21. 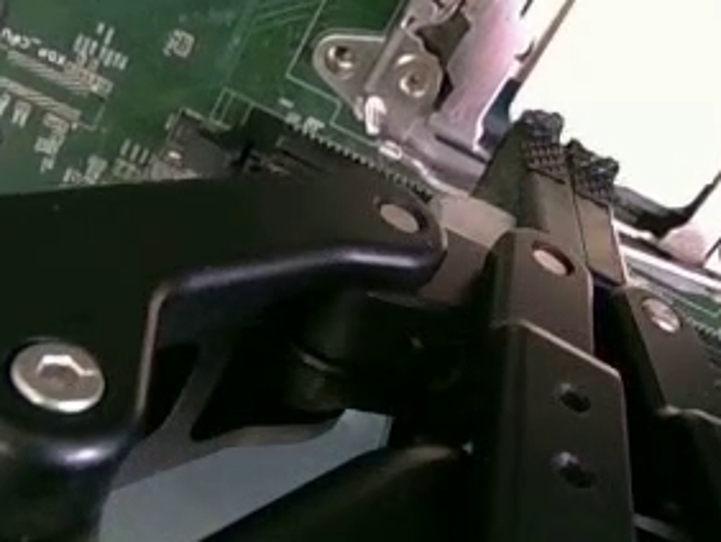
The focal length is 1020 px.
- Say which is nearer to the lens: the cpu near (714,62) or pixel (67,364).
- pixel (67,364)
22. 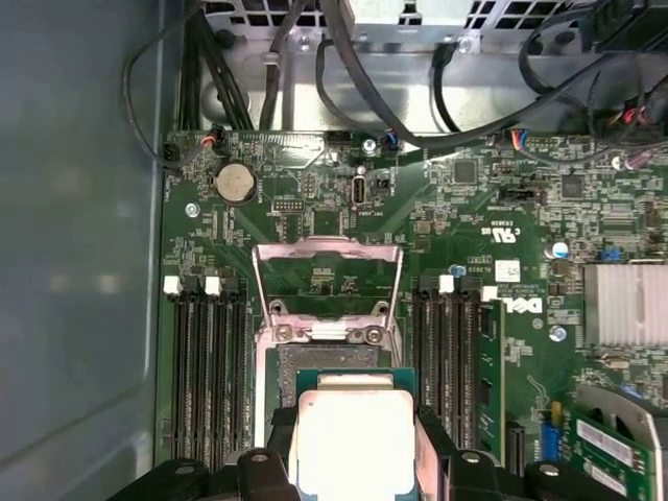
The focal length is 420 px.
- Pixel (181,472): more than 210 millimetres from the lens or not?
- no
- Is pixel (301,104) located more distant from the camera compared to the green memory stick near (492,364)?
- yes
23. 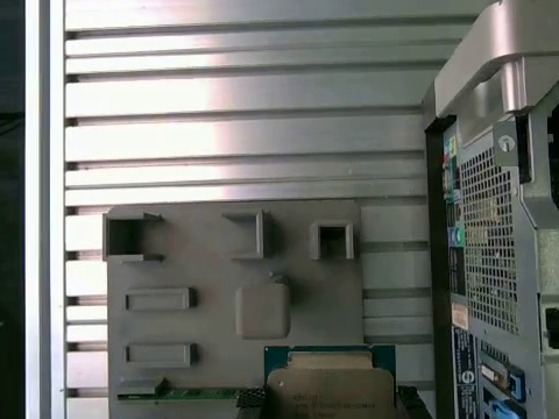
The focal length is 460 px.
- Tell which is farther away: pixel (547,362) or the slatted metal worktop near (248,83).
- the slatted metal worktop near (248,83)
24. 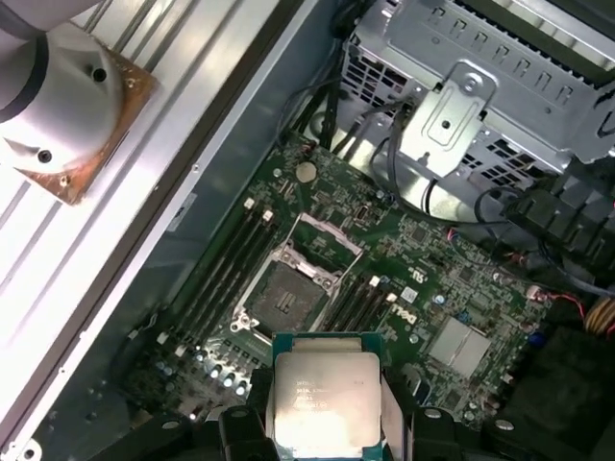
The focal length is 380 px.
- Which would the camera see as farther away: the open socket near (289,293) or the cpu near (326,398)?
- the open socket
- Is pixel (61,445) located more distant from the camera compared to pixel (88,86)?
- no
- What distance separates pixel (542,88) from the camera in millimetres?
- 286 millimetres
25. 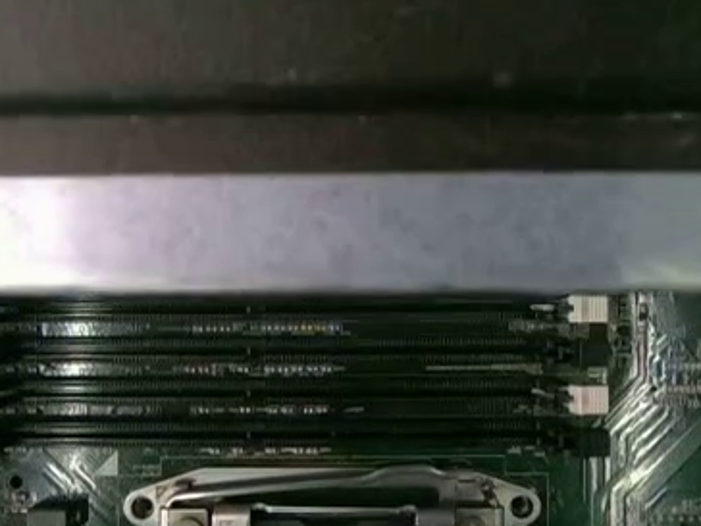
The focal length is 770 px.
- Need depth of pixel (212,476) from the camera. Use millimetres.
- 189 millimetres
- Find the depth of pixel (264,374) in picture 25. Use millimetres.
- 189 millimetres
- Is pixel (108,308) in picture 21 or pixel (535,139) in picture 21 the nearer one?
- pixel (108,308) in picture 21
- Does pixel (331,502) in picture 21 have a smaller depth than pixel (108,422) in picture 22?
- yes
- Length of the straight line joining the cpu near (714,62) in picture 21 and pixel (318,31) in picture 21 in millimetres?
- 67 millimetres
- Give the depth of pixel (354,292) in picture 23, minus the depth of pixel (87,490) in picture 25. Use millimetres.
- 197 millimetres
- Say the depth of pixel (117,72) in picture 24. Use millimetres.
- 381 millimetres
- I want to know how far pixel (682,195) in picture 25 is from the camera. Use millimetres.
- 42 millimetres
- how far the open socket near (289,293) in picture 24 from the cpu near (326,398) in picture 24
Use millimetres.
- 211 millimetres
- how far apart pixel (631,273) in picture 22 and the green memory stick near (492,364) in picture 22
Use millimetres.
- 91 millimetres
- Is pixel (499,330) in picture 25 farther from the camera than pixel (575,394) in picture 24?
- no
